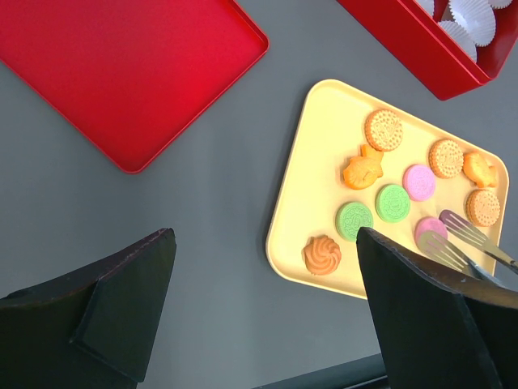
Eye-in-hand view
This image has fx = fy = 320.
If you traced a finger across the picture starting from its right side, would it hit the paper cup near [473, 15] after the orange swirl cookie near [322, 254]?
no
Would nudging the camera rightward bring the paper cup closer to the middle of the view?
yes
